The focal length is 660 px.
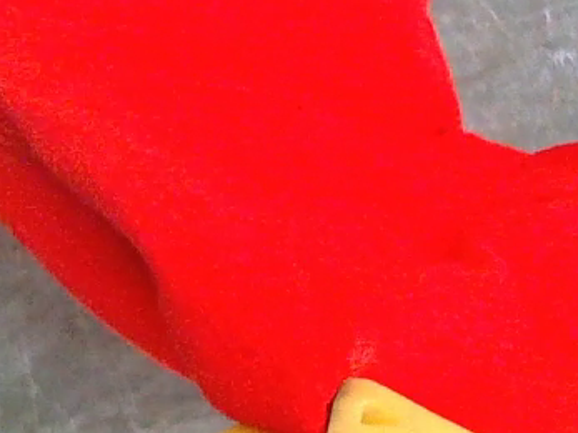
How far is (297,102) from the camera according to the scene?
0.29 meters

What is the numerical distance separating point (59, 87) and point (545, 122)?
0.29 meters

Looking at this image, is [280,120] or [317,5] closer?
[280,120]

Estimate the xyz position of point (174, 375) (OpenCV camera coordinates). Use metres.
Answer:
(-0.042, 0.059, 0.248)

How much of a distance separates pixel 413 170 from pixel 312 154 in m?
0.05

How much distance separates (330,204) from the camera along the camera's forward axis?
276 millimetres

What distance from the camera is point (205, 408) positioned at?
25.1 cm

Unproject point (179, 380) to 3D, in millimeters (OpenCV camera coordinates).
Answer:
(-41, 61, 248)

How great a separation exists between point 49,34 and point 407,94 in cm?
17.1

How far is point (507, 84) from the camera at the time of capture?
38.1cm

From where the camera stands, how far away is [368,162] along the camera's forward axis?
297 mm

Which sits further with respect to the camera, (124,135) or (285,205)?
(285,205)

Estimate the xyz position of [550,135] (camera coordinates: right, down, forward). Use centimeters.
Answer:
(15.9, -4.9, 38.9)

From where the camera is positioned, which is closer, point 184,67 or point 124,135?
point 124,135

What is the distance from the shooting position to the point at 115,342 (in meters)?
0.24

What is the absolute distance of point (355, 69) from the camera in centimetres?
31.0

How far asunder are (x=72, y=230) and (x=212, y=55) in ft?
0.32

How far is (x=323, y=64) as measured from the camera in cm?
30.1

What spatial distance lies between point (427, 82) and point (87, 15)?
17.0cm

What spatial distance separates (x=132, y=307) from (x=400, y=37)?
0.20 meters

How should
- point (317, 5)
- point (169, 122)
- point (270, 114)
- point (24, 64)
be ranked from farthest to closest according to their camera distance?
point (317, 5), point (270, 114), point (169, 122), point (24, 64)

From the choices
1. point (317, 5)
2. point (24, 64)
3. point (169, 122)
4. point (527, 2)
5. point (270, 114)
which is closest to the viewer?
point (24, 64)

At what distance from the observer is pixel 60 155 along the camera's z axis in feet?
0.69
